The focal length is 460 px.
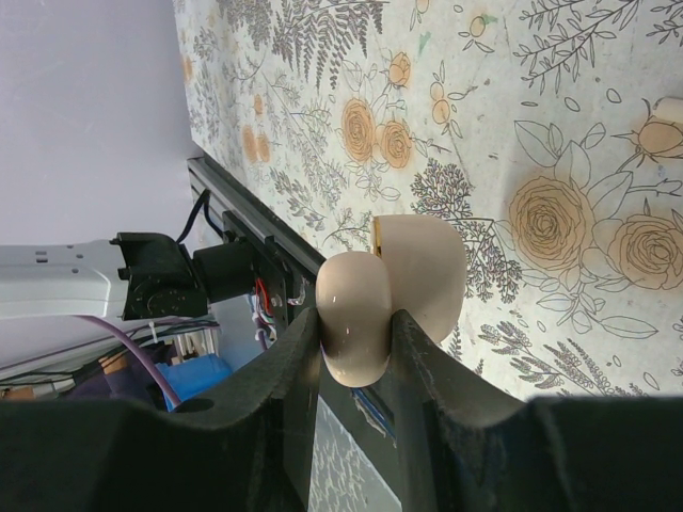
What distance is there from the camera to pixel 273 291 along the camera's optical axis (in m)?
0.493

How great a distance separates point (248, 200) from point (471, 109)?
372mm

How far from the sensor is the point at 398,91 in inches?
9.79

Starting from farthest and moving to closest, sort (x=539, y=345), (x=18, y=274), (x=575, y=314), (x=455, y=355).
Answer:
(x=18, y=274), (x=455, y=355), (x=539, y=345), (x=575, y=314)

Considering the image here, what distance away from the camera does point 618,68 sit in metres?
0.147

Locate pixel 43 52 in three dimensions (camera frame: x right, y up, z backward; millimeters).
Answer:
(-383, 261, -605)

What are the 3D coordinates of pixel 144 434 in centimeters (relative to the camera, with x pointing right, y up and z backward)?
(-1.5, -1.4, -3.5)

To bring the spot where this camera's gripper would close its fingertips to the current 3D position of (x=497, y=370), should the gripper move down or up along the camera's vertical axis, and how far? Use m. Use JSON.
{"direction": "down", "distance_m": 0.039}

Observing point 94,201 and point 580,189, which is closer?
point 580,189

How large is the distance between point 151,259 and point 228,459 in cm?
45.1

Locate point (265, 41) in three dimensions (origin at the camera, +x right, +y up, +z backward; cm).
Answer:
(-6.3, 17.9, -38.6)

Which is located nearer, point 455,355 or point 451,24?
point 451,24

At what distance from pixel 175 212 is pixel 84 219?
133mm

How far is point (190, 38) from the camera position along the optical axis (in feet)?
1.894

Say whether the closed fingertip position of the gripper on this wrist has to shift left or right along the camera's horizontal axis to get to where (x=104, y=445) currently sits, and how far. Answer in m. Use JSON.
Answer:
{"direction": "left", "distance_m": 0.021}

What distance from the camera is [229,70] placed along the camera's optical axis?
478mm

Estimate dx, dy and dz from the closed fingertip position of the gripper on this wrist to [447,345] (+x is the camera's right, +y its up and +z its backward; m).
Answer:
(0.057, -0.031, -0.114)

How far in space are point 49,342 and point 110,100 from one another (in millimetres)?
403

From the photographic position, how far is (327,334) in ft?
0.441

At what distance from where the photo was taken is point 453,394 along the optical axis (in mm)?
78

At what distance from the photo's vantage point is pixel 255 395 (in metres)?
0.079

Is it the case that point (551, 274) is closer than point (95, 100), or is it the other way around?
point (551, 274)

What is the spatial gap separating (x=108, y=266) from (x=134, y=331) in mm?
396

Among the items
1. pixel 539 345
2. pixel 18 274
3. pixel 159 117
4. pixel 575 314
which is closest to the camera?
pixel 575 314

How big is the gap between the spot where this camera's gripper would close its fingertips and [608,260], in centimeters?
9.7

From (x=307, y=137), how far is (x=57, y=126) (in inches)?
18.59

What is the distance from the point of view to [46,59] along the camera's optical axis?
0.609 m
